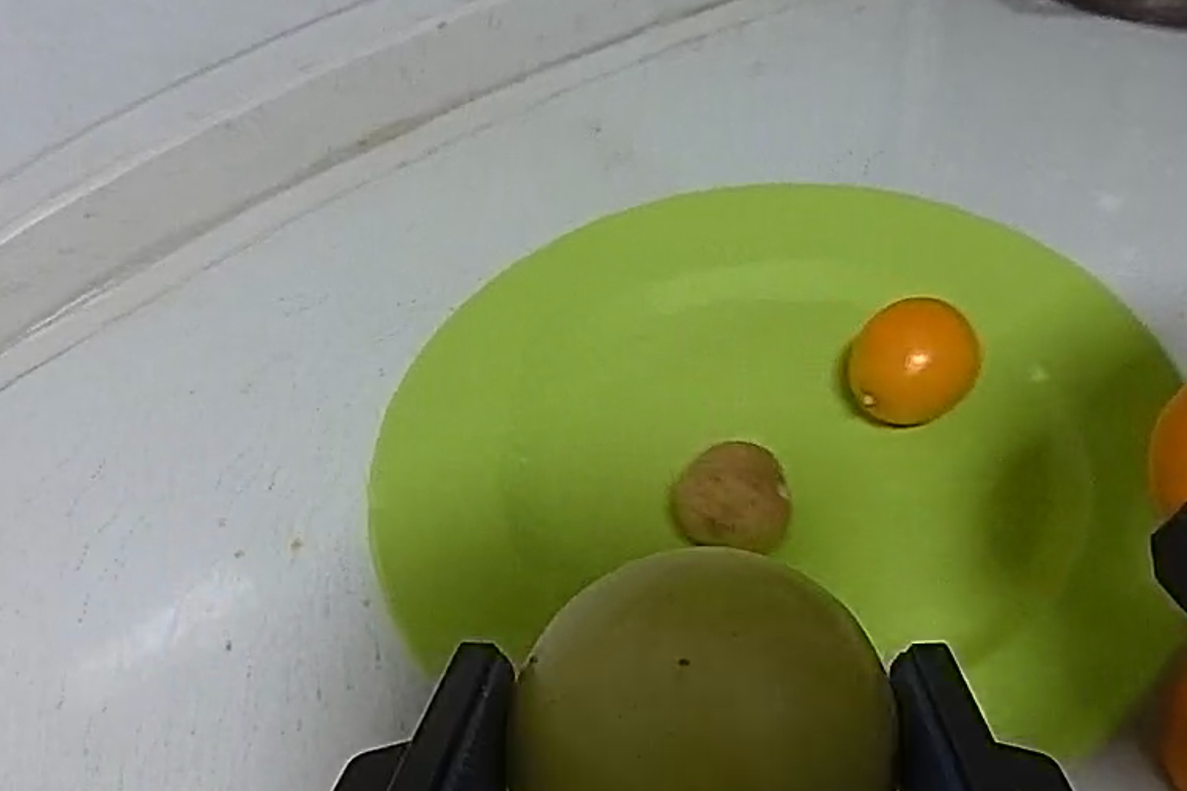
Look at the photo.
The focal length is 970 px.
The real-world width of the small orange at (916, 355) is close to 38 millimeters.
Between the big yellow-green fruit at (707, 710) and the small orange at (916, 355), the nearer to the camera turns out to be the big yellow-green fruit.
